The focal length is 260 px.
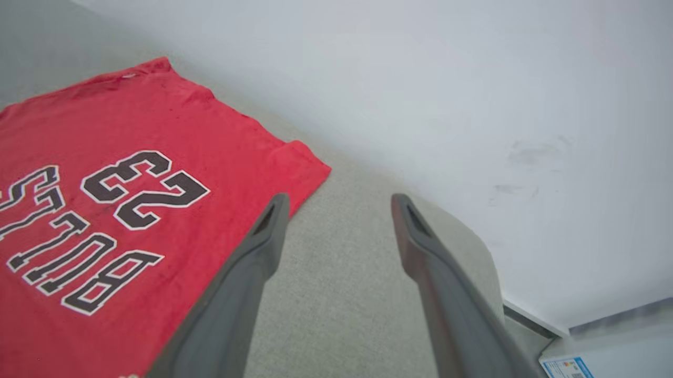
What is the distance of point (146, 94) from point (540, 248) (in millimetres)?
863

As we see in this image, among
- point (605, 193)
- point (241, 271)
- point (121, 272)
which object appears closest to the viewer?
point (241, 271)

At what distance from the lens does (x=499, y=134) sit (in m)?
0.501

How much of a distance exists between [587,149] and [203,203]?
0.644m

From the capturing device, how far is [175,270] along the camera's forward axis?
23.3 cm

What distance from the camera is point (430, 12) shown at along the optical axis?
432 mm

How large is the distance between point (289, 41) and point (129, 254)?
1.616ft

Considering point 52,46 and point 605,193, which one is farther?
point 605,193

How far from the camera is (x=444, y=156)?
56.9cm

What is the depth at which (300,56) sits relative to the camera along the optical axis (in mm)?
553

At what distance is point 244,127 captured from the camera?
1.288 feet

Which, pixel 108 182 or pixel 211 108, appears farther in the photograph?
pixel 211 108

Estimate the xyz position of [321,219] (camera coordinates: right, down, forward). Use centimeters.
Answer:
(-1.7, 4.4, 33.2)

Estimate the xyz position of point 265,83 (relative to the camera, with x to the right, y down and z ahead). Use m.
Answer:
(-0.165, -0.245, 0.620)

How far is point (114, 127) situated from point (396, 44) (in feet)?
1.511

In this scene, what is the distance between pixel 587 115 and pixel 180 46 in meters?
0.891

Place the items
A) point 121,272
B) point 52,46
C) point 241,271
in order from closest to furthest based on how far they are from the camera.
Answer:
point 241,271
point 121,272
point 52,46

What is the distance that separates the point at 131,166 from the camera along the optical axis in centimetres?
27.9

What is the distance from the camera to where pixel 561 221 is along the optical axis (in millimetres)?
557

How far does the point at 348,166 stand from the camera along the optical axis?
43.7cm

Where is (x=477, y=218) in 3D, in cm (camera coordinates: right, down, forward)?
(35.2, 8.3, 63.0)

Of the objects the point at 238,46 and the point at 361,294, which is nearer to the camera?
the point at 361,294

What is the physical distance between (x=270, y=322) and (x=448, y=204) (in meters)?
0.531
